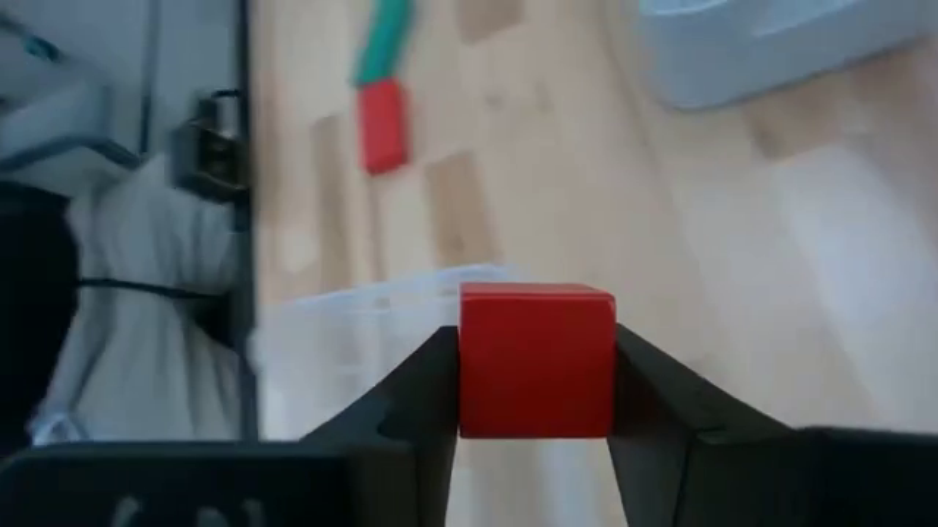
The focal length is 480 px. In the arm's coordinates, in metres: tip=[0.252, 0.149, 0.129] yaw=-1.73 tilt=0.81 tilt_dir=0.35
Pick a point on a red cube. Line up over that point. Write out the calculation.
Red cube: pixel (538, 360)
Where the gripper would land: (520, 345)
Error right in the image ≈ 0.011 m
Error up in the image ≈ -0.006 m
Image right, in the arm's axes = (cos(yaw), sin(yaw)) = (cos(-1.73), sin(-1.73)) = (-0.159, -0.987)
Image up, in the arm's axes = (-sin(yaw), cos(yaw)) = (0.987, -0.159)
Move = error right × image right + error up × image up = 0.011 × (-0.159, -0.987) + (-0.006) × (0.987, -0.159) = (-0.008, -0.010) m
Target = tip + move = (0.252, 0.149) + (-0.008, -0.010) = (0.244, 0.139) m
Distance to move = √((-0.008)² + (-0.010)²) = 0.013 m
Already lined up (within 0.02 m)? 0.013 < 0.02, so yes
